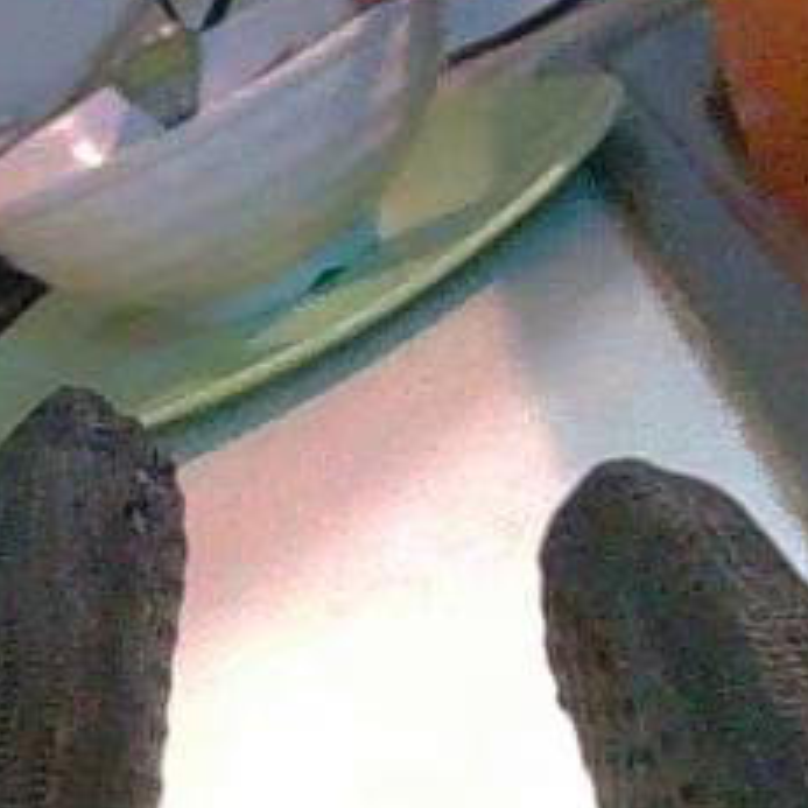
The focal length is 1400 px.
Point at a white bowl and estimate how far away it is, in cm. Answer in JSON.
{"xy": [208, 222], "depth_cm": 35.2}
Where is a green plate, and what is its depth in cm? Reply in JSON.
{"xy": [494, 152], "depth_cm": 40.8}
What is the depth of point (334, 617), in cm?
24.8
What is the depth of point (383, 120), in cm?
35.6
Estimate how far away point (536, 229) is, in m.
0.36
